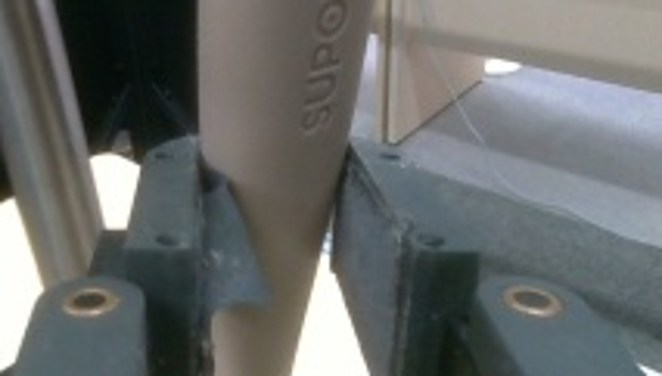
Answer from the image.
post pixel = (1, 7)
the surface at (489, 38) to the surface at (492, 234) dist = 0.49 meters.
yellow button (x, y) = No yellow button in view.
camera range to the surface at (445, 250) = 0.08 meters.
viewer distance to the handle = 0.08 meters.
